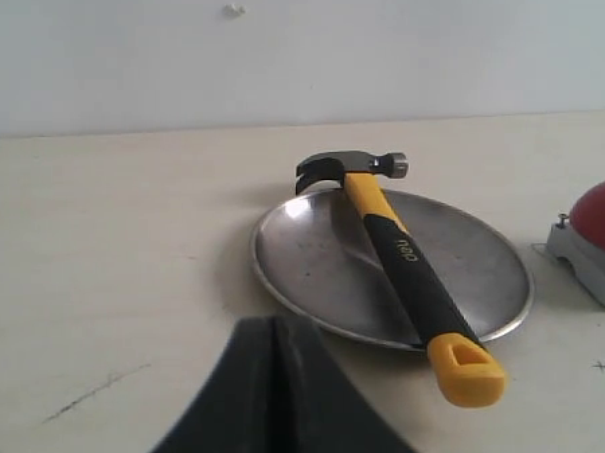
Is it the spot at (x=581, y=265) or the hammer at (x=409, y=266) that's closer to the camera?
The spot at (x=581, y=265) and the hammer at (x=409, y=266) differ in depth, and the closer of them is the hammer at (x=409, y=266).
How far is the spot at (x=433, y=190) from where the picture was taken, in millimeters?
The camera is separated from the spot at (x=433, y=190) by 622 mm.
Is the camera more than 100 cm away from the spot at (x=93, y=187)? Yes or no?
no
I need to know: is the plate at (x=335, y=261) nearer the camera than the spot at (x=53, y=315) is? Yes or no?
no
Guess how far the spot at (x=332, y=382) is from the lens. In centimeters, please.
The distance from the camera to the spot at (x=332, y=382) is 9.2 cm.
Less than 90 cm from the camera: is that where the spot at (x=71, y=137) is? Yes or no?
yes
